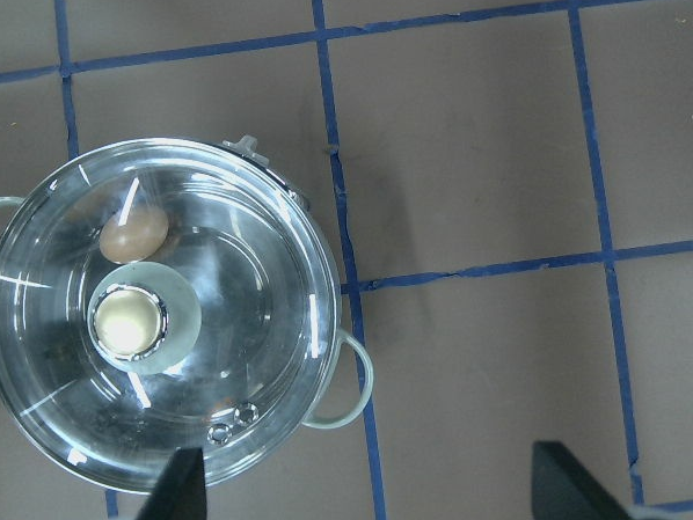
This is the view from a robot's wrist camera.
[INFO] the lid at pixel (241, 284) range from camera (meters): 0.446
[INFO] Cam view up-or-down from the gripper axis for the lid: up
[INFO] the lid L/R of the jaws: left
